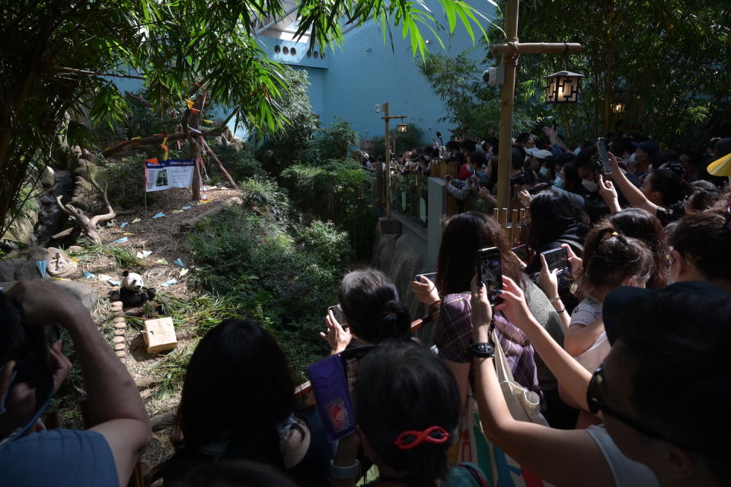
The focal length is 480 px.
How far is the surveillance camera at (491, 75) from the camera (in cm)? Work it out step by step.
Edges: (481, 76), (504, 76)
Actual span ~ 14.0 cm
Span in pixels = 504 - 481 = 23 px
Depth = focal length * actual span / span in pixels = 480 * 14.0 / 23 = 292.2 cm
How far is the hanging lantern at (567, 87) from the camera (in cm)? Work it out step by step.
Edges: (546, 77), (583, 77)
Actual span ~ 34.3 cm
Span in pixels = 583 - 546 = 37 px
Depth = focal length * actual span / span in pixels = 480 * 34.3 / 37 = 445.0 cm
